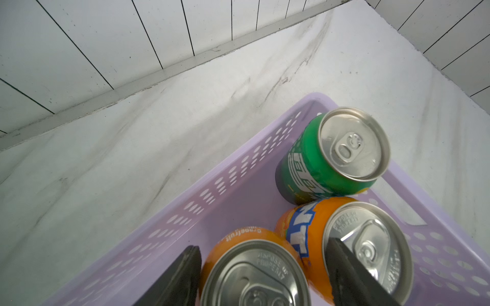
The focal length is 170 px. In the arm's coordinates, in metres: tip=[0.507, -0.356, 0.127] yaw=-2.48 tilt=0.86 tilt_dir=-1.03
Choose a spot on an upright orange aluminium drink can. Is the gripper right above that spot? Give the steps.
Upright orange aluminium drink can: at (254, 275)
Where the gripper would land: (253, 250)
Error right in the image ≈ -0.002 m
Error up in the image ≈ -0.009 m
Image right, in the arm's axes = (cos(yaw), sin(yaw)) = (cos(-2.48), sin(-2.48)) = (-0.789, -0.614)
Image up, in the arm's axes = (-sin(yaw), cos(yaw)) = (0.614, -0.789)
Move = error right * image right + error up * image up = -0.002 * (-0.789, -0.614) + (-0.009) * (0.614, -0.789) = (-0.004, 0.008) m
New position = tip + move = (0.507, -0.356) + (-0.004, 0.008) = (0.503, -0.348) m
Distance to move = sqrt((-0.004)^2 + 0.008^2) = 0.009 m
Lined up (within 0.02 m)? 0.009 < 0.02, so yes
